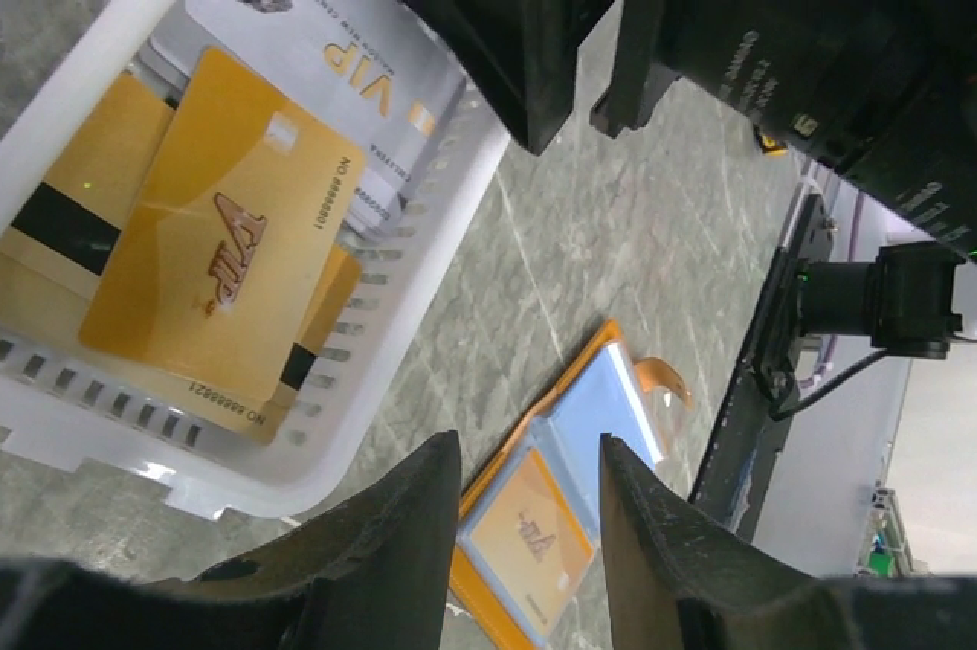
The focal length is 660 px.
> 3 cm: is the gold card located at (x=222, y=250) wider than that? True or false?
true
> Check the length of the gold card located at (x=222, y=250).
~8.5 cm
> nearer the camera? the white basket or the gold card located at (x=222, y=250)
the white basket
